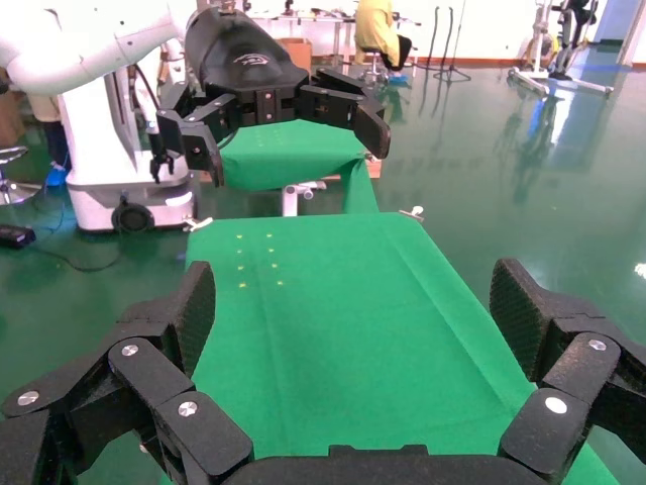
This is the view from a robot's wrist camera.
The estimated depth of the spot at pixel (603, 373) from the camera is 0.09 m.
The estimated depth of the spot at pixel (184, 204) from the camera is 2.01 m.
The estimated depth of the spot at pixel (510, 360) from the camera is 0.68 m.
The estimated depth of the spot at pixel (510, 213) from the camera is 2.23 m.
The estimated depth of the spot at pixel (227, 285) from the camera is 0.85 m.
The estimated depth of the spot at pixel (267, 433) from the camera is 0.58 m.
